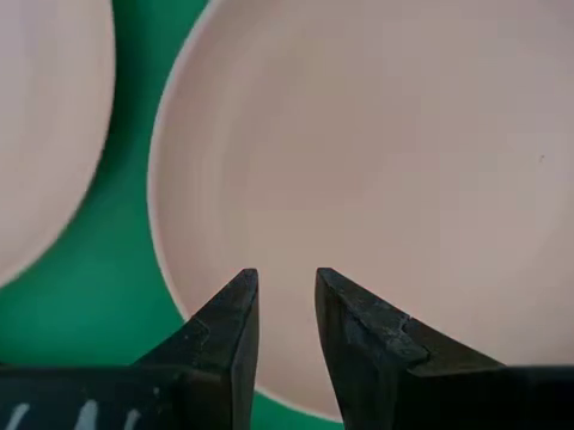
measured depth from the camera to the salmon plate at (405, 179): 173 mm
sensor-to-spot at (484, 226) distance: 188 mm
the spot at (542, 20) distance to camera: 159 mm
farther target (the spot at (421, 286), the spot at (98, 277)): The spot at (421, 286)
